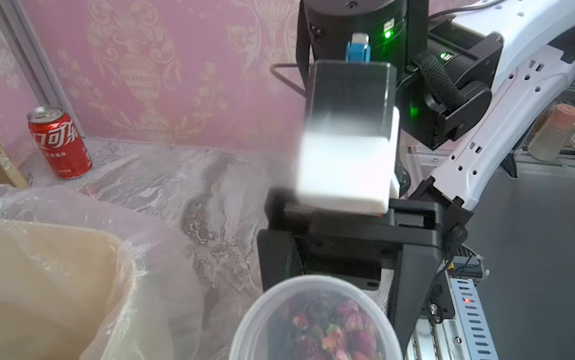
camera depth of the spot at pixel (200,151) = 75.2 centimetres
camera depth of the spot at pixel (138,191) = 66.0 centimetres
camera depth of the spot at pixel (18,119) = 73.6 centimetres
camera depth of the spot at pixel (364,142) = 10.8 centimetres
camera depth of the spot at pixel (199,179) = 68.6 centimetres
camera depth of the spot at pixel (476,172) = 40.3 centimetres
